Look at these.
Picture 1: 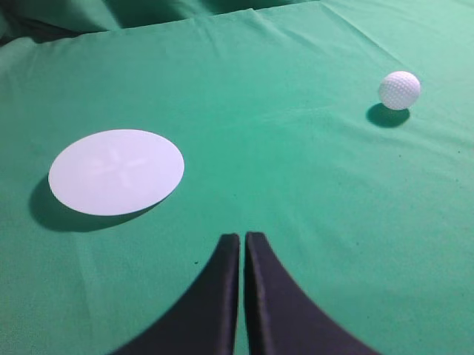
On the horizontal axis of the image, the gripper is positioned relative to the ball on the left.
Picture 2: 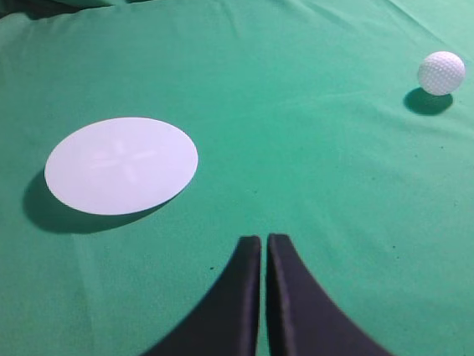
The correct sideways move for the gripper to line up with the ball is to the right.
